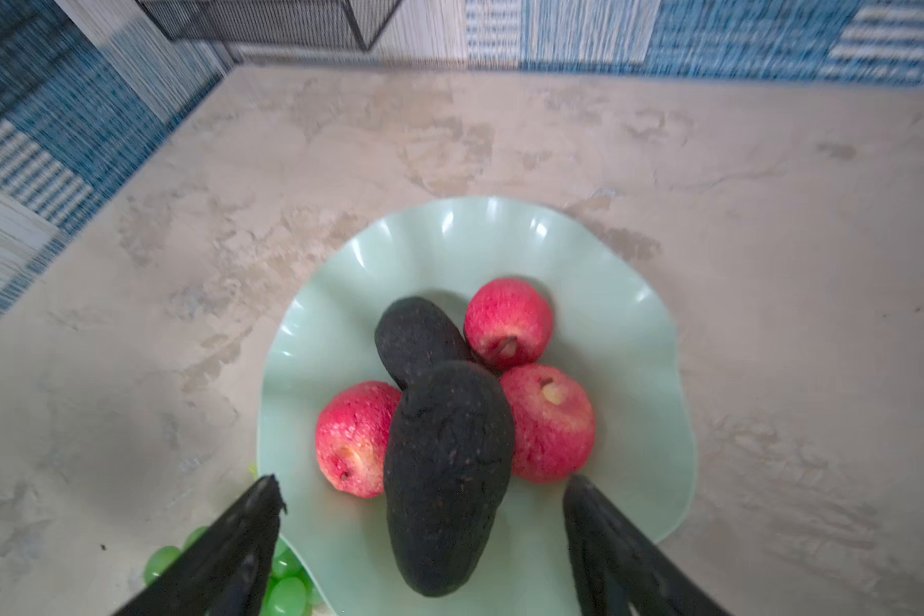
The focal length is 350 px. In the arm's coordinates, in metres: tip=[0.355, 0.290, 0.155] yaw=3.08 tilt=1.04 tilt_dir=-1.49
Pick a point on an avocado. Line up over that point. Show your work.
Avocado: at (450, 449)
Where the gripper would land: (447, 511)
Gap right in the picture ~ 0.003 m
Gap up in the picture ~ 0.019 m
Picture right, in the arm's axes = (cos(yaw), sin(yaw)) = (cos(3.08), sin(3.08)) = (-0.998, 0.062)
Picture up, in the arm's axes = (-sin(yaw), cos(yaw)) = (-0.062, -0.998)
Move = gap right * picture right + gap up * picture up = 0.003 * (-0.998, 0.062) + 0.019 * (-0.062, -0.998) = (-0.004, -0.019) m
Target = tip + move = (0.355, 0.290) + (-0.004, -0.019) = (0.351, 0.271) m
Distance to move = sqrt((-0.004)**2 + (-0.019)**2) = 0.019 m
Lined up to begin with (within 0.02 m)? 0.019 < 0.02, so yes
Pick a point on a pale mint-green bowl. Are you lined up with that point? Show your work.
Pale mint-green bowl: at (439, 248)
Where the gripper would land: (447, 511)
Gap right in the picture ~ -0.006 m
Gap up in the picture ~ 0.156 m
Picture right, in the arm's axes = (cos(yaw), sin(yaw)) = (cos(3.08), sin(3.08)) = (-0.998, 0.062)
Picture up, in the arm's axes = (-sin(yaw), cos(yaw)) = (-0.062, -0.998)
Move = gap right * picture right + gap up * picture up = -0.006 * (-0.998, 0.062) + 0.156 * (-0.062, -0.998) = (-0.004, -0.156) m
Target = tip + move = (0.355, 0.290) + (-0.004, -0.156) = (0.351, 0.134) m
Distance to move = sqrt((-0.004)**2 + (-0.156)**2) = 0.156 m
Lined up (within 0.02 m)? 0.156 >= 0.02, so no
